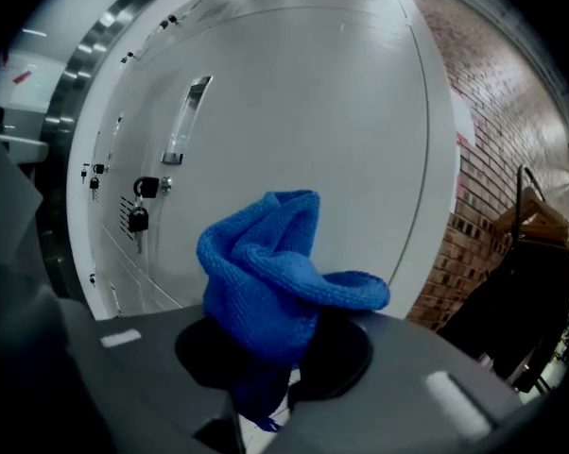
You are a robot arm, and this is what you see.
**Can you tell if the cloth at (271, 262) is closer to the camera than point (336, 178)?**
yep

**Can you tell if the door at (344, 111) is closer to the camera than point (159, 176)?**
yep

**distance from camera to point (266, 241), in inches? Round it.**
3 inches

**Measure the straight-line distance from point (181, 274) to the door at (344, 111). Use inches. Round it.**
8 inches

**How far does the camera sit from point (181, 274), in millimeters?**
134 millimeters

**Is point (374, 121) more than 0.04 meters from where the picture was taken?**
yep

